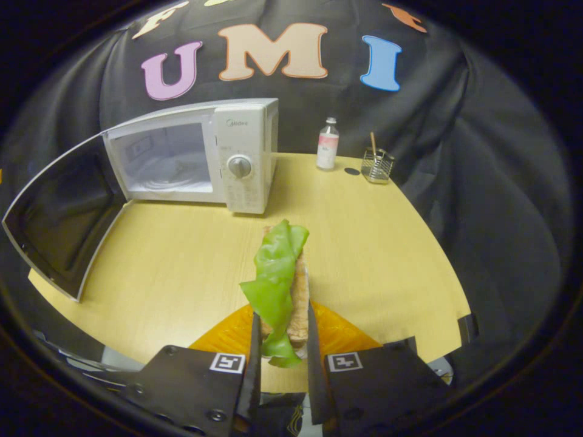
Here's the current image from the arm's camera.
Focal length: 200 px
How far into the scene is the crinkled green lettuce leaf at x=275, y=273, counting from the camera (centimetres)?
Around 11.7 cm.
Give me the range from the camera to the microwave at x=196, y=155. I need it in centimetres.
I'd say 49.3 cm.
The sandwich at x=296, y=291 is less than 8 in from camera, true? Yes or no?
yes
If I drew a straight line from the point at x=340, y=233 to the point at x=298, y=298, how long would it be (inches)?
I'd say 10.8 in.
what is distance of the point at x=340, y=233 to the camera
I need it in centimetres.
Roughly 38.0 cm.
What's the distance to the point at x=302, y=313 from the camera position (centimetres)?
Close to 11.5 cm.
